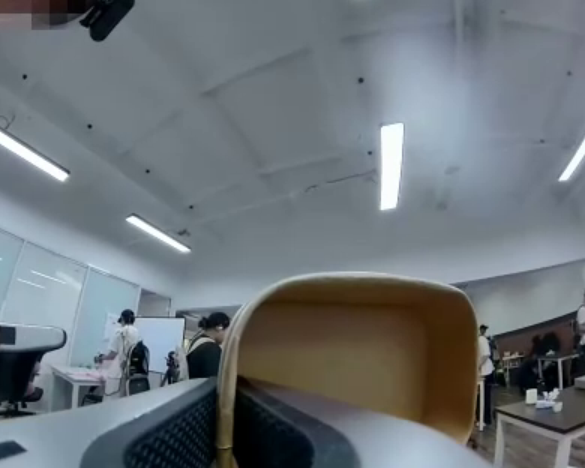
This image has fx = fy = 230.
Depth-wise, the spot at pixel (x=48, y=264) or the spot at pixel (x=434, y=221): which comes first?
The spot at pixel (x=48, y=264) is in front.
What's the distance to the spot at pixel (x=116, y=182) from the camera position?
2.99 m, roughly.
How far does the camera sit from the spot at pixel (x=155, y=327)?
It's roughly 3.00 m from the lens.
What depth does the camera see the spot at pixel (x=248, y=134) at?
It's roughly 2.93 m from the lens.
